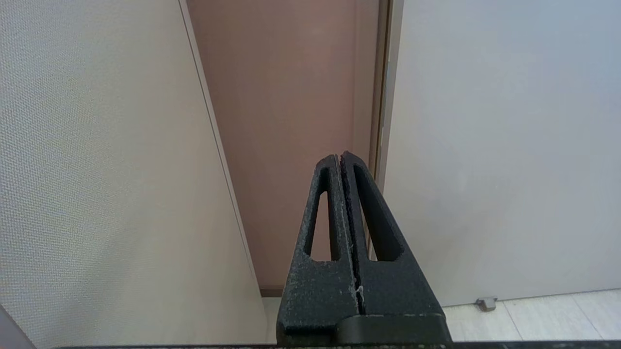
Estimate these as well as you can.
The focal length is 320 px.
**Question:** Work out how much farther the spot at pixel x=589, y=229 lies from the camera than the spot at pixel x=204, y=89 does. Report lengths in cm. Leave out the unit.
**Answer:** 22.4

**Question:** The spot at pixel x=485, y=29 from the spot at pixel x=142, y=331, distance? Report lengths in cm. Leave out the unit.
**Answer:** 56.9

**Question:** The spot at pixel x=142, y=331 is less than 70 centimeters from camera, true? Write 1 for yes and 0 for no.
**Answer:** 1

**Question:** Camera-to-spot at pixel x=485, y=29 range? Report lengths in cm. Leave out the unit.
**Answer:** 44.7

**Question:** What's the as-the-crow-flies distance from the spot at pixel x=529, y=125 to the spot at pixel x=77, y=177? Report lengths in cm. Leave out the unit.
**Answer:** 64.0

**Question:** Need to know the nearer one: the spot at pixel x=529, y=125 or the spot at pixel x=77, y=177.
**Answer:** spot at pixel x=77, y=177

**Question:** Looking at this photo, what's the depth of the spot at pixel x=213, y=150? Report lengths in cm. Leave out the unit.
**Answer:** 50.9

**Question:** How distant is the spot at pixel x=204, y=89 from the spot at pixel x=589, y=229? Report lengths in cm. Leave out the unit.
**Answer:** 86.1

